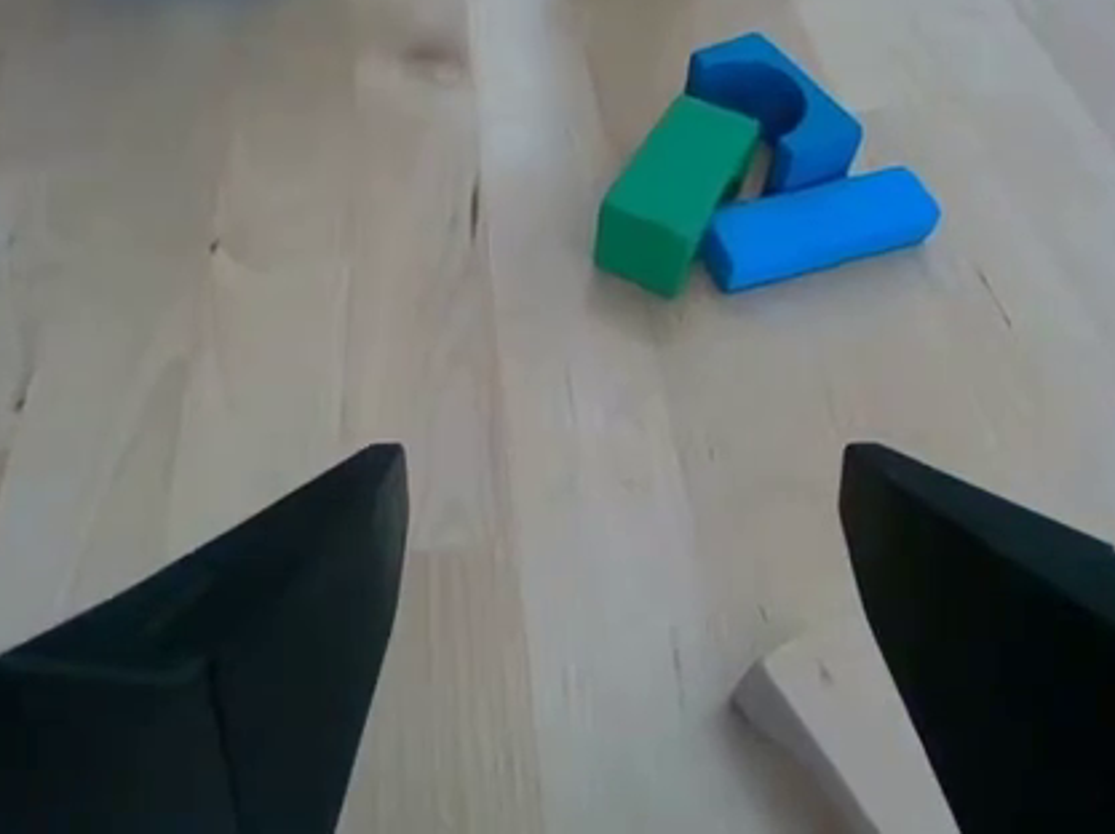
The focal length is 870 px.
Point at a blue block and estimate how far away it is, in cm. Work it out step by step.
Position in the image: (792, 233)
Endpoints: (703, 256), (931, 199)
Span in pixels = sqrt((931 - 703)**2 + (256 - 199)**2) = 235 px
Actual span ~ 7.9 cm
Depth = focal length * actual span / span in pixels = 870 * 7.9 / 235 = 29.2 cm
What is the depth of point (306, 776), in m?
0.08
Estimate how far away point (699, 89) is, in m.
0.31
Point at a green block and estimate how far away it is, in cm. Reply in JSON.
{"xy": [685, 167], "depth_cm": 27.1}
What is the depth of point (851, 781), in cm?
17.1
